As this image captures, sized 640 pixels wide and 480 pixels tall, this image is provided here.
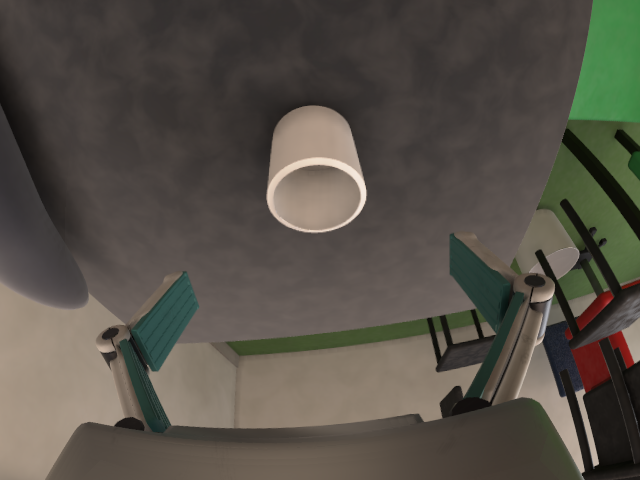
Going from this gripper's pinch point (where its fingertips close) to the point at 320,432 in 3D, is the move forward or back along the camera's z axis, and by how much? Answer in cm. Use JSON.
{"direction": "back", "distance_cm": 11.8}

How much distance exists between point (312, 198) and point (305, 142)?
9.1cm

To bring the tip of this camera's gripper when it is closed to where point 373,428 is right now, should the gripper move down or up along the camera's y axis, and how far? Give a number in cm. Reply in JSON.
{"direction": "down", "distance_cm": 1.7}

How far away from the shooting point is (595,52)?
0.49m

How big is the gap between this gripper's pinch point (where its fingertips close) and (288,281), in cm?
41.1

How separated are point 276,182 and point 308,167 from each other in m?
0.12

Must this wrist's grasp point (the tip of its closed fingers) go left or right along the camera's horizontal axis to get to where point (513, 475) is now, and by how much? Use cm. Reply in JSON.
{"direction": "right", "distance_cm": 2.9}

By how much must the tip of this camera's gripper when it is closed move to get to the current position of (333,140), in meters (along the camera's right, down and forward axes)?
(0.014, -0.107, 0.110)

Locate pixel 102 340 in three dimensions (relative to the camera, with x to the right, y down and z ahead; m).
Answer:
(-0.091, 0.042, 0.111)

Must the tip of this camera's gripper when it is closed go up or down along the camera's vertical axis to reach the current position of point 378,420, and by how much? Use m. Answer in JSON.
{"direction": "down", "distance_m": 0.017}

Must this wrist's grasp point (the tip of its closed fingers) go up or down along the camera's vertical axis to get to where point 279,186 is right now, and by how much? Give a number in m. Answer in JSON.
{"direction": "up", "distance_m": 0.074}

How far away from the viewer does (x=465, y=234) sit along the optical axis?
0.15 m

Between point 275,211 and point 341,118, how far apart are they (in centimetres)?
12.5

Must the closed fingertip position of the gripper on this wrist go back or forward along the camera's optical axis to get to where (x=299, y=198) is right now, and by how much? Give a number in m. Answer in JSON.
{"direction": "forward", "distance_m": 0.179}

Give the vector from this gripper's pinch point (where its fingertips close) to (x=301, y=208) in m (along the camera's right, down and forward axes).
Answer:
(-0.018, -0.051, 0.170)

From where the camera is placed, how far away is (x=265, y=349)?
281.5 centimetres

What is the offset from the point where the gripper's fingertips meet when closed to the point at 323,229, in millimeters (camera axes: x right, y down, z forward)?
(5, -28, 148)

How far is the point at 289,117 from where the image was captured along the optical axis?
1.046 ft

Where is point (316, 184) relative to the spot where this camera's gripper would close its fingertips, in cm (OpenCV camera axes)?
(-0.3, -8.2, 20.1)

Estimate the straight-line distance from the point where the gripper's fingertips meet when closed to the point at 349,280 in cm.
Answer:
41.9
